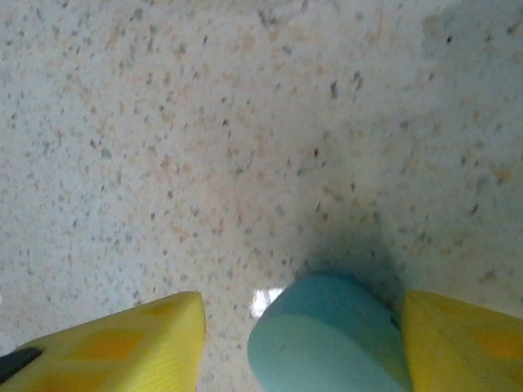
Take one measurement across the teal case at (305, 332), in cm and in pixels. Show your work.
True size: about 3.9 cm
Edges: (252, 332), (399, 332)
Size in pixels = 399 - 252 = 147 px
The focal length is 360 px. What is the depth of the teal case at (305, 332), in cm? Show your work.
Distance = focal length * true size / size in pixels = 360 * 3.9 / 147 = 9.6 cm
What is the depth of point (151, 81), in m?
0.116
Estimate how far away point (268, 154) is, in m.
0.107
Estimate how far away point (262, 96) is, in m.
0.101
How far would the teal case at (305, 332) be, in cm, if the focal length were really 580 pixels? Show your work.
Distance = focal length * true size / size in pixels = 580 * 3.9 / 147 = 15.4 cm
